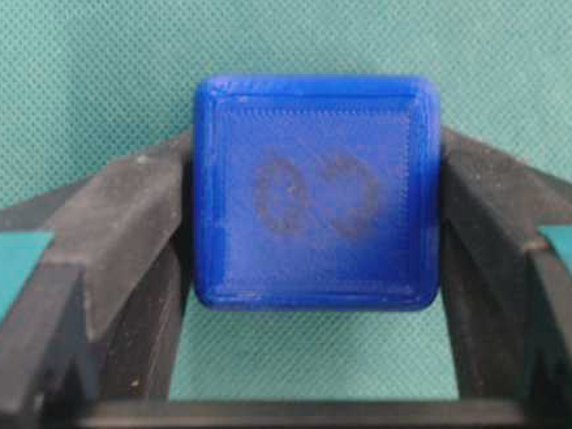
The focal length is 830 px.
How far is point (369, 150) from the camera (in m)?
0.13
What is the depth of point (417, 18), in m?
0.17
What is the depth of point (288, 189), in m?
0.13
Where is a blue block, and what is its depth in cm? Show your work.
Pixel: (315, 196)
Endpoints: (193, 193), (438, 193)
Apparent size = 438 − 193 = 245 px
True size ≈ 3.9 cm
Distance from the camera = focal length × true size / apparent size = 830 × 3.9 / 245 = 13.2 cm
